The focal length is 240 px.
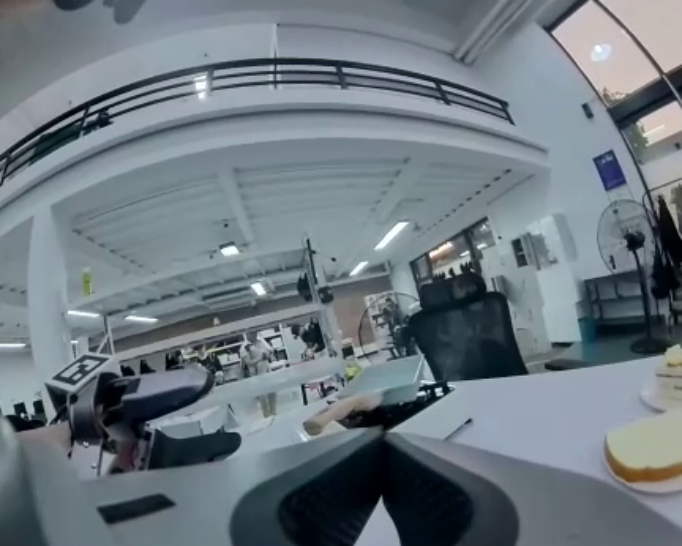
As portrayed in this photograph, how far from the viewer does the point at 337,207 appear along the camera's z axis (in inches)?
144.93

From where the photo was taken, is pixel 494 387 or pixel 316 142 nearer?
pixel 494 387

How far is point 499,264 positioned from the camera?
3.33 m

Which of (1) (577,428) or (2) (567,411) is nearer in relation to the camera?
(1) (577,428)

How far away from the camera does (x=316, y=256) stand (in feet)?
5.41

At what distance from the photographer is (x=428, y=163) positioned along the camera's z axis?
2581mm

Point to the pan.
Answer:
[381,381]

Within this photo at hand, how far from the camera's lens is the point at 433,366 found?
102.3 centimetres

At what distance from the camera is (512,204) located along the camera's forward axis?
3341mm

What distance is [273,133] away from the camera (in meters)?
1.76

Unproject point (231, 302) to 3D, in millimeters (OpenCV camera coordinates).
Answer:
(-2528, 615, 5322)

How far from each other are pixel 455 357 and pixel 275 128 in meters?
2.02

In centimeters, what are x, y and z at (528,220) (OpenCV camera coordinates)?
(290.2, -94.9, 308.8)

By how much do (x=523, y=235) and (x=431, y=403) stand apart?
347.8 centimetres

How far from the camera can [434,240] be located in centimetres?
493.1

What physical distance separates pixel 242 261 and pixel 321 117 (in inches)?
52.00

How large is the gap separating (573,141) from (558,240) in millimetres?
1439

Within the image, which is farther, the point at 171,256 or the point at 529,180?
the point at 171,256
